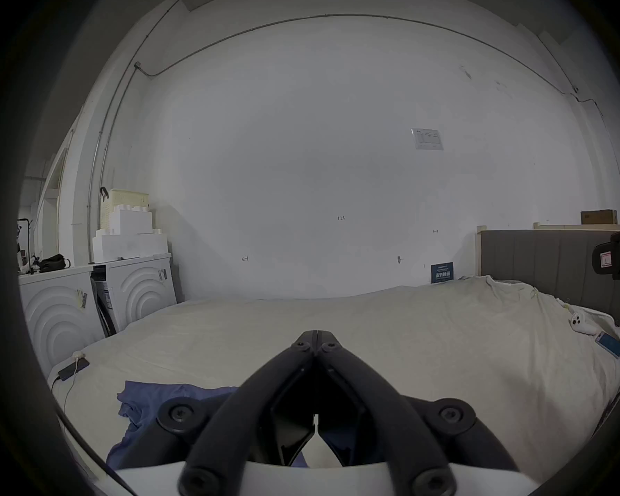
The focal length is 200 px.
How far is the point at (263, 227) from the point at (291, 107), in cm? Roughly is fine. Digits only.
88
Looking at this photo, what's the depth of the point at (464, 157), in cm? Roughly is fine. Digits only.
101
How far back from the lens is the point at (176, 110), in cm? Roughly is fine. Digits only.
129
I want to know how far the point at (255, 275) is from the point at (474, 221). Use cm. Roughly is fine. Digits only.
155
